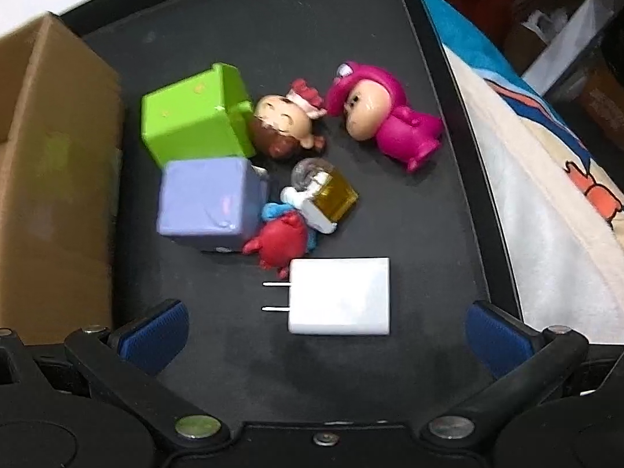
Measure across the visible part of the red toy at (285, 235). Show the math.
Real size ≈ 3.3 cm
Edges: (261, 266), (301, 216)
Size in the image = √((301 − 261)² + (266 − 216)²) = 64 px
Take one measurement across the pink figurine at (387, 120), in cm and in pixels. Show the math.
Real size ≈ 6.5 cm
Edges: (337, 73), (428, 157)
Size in the image = √((428 − 337)² + (157 − 73)²) = 124 px
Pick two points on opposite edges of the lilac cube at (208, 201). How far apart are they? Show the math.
Real size ≈ 5.2 cm
Edges: (160, 197), (262, 207)
Size in the image = √((262 − 160)² + (207 − 197)²) = 102 px
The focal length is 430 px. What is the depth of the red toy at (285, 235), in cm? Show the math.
Distance = focal length × real size ÷ size in the image = 430 × 3.3 ÷ 64 = 22.2 cm
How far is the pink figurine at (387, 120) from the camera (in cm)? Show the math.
Distance = focal length × real size ÷ size in the image = 430 × 6.5 ÷ 124 = 22.5 cm
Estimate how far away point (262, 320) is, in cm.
22.2
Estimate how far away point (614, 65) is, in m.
0.49
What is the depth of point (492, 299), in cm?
20.7
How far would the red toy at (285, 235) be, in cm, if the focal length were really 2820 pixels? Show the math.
Distance = focal length × real size ÷ size in the image = 2820 × 3.3 ÷ 64 = 145.4 cm
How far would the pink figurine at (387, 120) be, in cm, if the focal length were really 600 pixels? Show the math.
Distance = focal length × real size ÷ size in the image = 600 × 6.5 ÷ 124 = 31.5 cm
